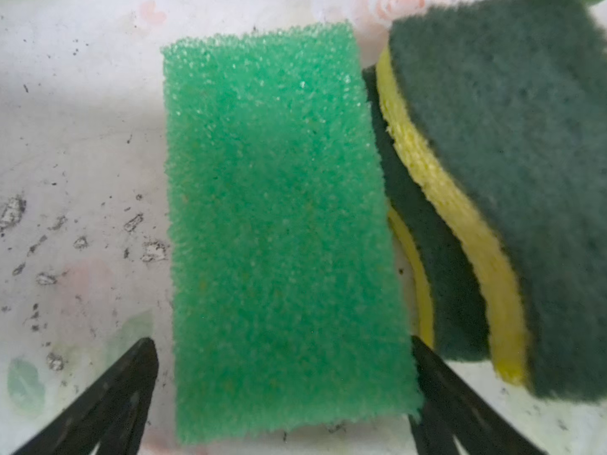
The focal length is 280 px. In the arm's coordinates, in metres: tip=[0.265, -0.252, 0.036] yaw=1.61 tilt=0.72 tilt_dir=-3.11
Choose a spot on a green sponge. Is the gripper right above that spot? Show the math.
Green sponge: pixel (291, 319)
Where the gripper would land: (277, 357)
Error right in the picture ≈ 0.004 m
Error up in the picture ≈ 0.014 m
Picture right, in the arm's axes = (cos(yaw), sin(yaw)) = (cos(1.61), sin(1.61)) = (-0.039, 0.999)
Picture up, in the arm's axes = (-sin(yaw), cos(yaw)) = (-0.999, -0.039)
Move = error right × picture right + error up × picture up = 0.004 × (-0.039, 0.999) + 0.014 × (-0.999, -0.039) = (-0.014, 0.003) m
New position = tip + move = (0.265, -0.252) + (-0.014, 0.003) = (0.251, -0.249) m
Distance to move = √((-0.014)² + 0.003²) = 0.014 m
Lined up (within 0.02 m)? 0.014 < 0.02, so yes
